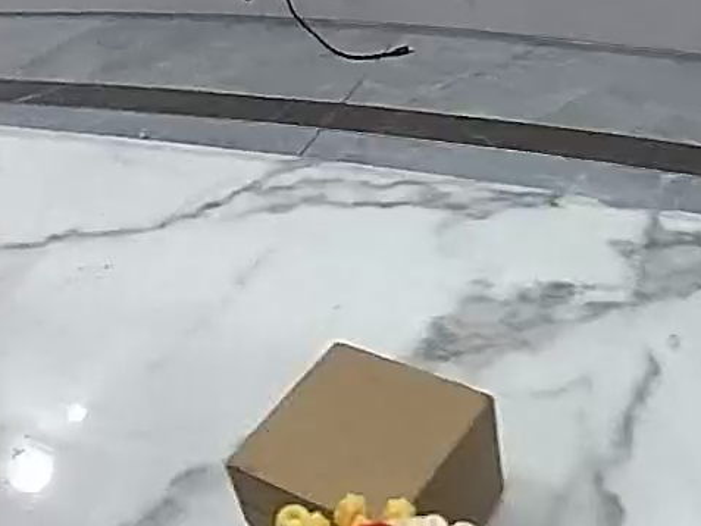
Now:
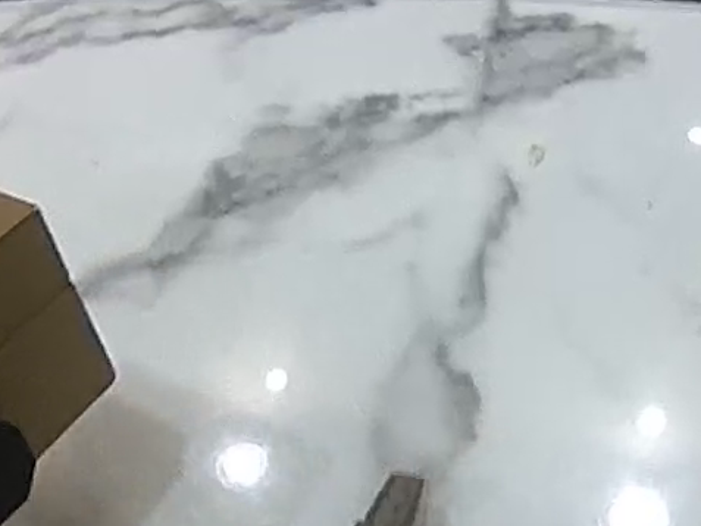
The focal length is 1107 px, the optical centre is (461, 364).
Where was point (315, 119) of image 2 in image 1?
[510, 295]
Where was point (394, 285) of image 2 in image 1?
[567, 427]
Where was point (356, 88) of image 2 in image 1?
[543, 275]
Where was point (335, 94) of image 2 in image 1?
[527, 278]
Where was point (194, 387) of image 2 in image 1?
hidden
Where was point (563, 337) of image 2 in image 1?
[683, 476]
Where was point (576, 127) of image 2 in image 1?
out of view
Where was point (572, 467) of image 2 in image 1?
out of view
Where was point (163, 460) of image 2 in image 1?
out of view
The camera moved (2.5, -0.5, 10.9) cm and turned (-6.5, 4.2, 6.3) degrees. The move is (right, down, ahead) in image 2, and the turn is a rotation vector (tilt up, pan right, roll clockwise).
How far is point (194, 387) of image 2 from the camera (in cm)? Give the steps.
Match in image 1: hidden, so can't triangulate
Depth ≈ 25.2 cm
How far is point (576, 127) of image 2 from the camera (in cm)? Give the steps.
Match in image 1: out of view, so can't triangulate
Depth ≈ 29.2 cm
